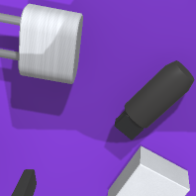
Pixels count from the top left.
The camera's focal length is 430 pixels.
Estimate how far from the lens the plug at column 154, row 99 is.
About 24 centimetres.
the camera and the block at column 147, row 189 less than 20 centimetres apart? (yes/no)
No.
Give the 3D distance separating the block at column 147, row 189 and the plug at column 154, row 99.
About 6 centimetres.
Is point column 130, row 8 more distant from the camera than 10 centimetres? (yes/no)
Yes.
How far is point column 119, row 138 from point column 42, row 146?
About 5 centimetres.
